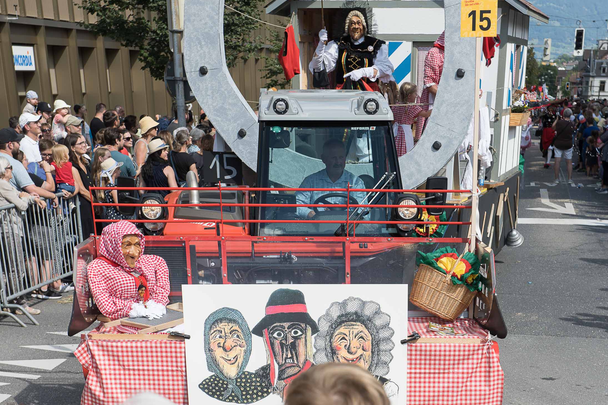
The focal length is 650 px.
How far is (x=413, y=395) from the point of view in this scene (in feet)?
14.0

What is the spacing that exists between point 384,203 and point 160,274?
1.92 metres

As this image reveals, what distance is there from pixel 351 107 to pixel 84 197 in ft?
17.1

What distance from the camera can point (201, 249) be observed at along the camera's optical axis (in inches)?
190

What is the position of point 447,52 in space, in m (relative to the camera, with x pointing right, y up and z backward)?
(1.55, 1.62, -7.01)

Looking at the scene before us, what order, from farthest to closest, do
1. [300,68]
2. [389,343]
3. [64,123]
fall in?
[64,123], [300,68], [389,343]

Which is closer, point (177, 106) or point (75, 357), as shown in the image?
point (75, 357)

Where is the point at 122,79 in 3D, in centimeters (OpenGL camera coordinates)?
(-749, 508, -2705)

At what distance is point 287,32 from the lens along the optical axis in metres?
8.34

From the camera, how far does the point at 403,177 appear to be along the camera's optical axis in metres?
7.14

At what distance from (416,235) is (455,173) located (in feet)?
12.7

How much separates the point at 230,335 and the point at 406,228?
166 cm

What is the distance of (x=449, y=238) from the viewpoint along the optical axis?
464 centimetres

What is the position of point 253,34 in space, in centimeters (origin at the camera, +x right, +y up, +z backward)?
(-289, 967, -3758)

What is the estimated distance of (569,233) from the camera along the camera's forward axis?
1254 centimetres

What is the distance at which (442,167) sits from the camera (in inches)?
283

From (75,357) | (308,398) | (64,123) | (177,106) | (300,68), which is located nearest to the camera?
(308,398)

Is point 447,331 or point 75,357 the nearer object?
point 447,331

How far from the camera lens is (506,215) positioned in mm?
10250

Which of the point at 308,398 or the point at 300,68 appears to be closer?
the point at 308,398

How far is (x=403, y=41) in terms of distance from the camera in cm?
898

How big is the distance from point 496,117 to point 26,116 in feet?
25.6

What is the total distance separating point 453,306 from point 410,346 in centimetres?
52
